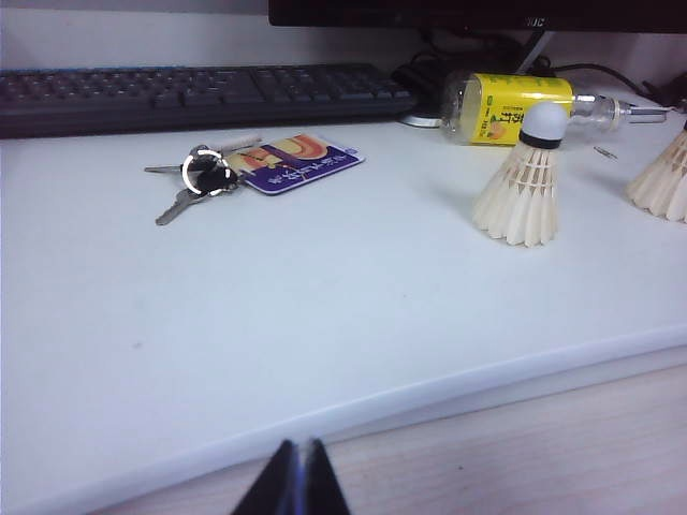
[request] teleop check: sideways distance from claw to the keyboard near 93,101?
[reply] Left: 212 millimetres
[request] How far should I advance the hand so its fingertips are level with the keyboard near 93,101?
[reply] About 358 millimetres
